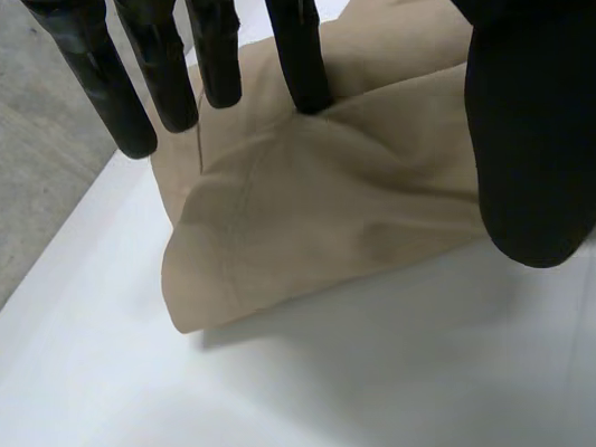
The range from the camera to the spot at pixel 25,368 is 357 millimetres.
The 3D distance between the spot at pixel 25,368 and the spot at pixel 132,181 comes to 199 millimetres.
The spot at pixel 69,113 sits 532 millimetres from the camera.
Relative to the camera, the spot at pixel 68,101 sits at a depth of 531 millimetres.
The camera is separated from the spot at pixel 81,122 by 541 millimetres.
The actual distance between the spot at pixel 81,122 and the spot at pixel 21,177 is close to 97 millimetres.
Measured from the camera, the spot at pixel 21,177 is 497 millimetres away.
